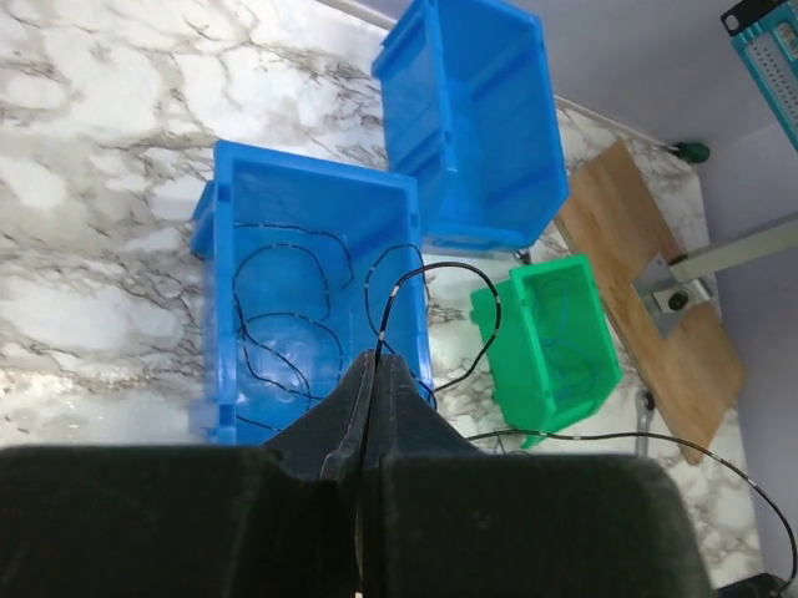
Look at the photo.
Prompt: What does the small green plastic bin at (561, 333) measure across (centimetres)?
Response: 13.2 centimetres.

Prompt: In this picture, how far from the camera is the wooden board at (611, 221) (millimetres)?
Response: 683 millimetres.

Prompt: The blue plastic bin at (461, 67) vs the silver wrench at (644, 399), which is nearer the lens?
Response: The blue plastic bin.

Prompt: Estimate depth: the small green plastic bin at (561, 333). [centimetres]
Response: 56.5 centimetres.

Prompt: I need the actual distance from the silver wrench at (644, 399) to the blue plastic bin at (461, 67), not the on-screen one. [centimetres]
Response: 48.6 centimetres.

